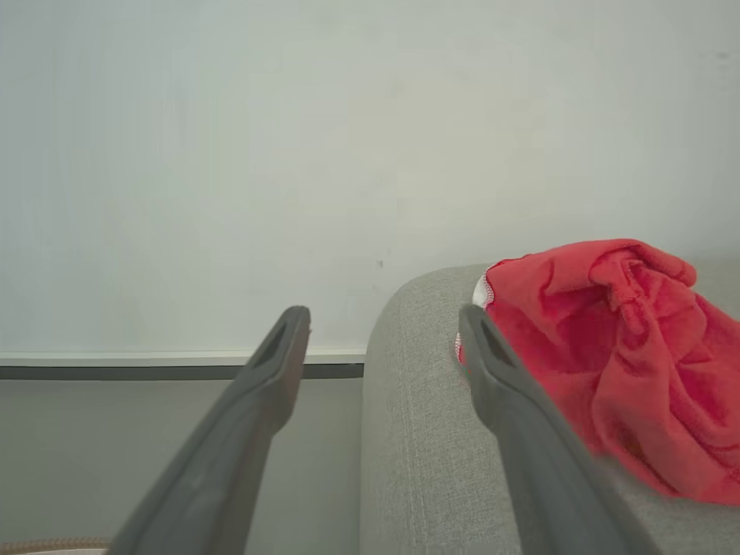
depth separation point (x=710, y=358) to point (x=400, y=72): 24.2 centimetres
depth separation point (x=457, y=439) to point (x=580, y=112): 21.1 centimetres
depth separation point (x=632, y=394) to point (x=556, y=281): 4.9 centimetres
